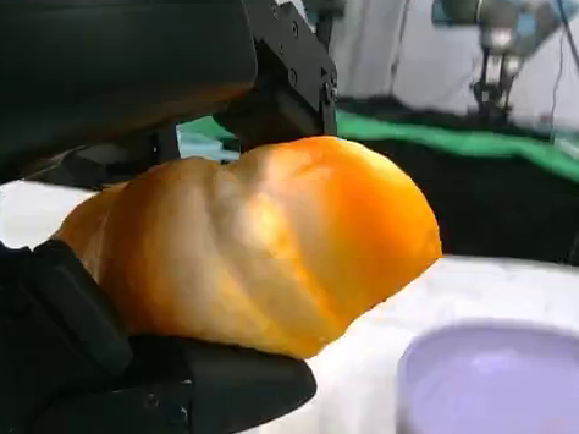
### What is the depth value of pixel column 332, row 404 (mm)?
250 mm or so.

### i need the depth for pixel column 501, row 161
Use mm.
About 797 mm.

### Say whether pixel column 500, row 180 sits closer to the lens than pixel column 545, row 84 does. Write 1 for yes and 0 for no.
1

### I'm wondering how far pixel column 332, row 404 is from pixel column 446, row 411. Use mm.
That's roughly 57 mm.

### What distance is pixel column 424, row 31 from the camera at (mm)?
Maybe 1546 mm.

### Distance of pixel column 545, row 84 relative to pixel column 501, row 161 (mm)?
Around 1214 mm.

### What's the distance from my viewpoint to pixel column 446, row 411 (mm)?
Maybe 245 mm.

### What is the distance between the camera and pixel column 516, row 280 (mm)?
Looks like 507 mm.

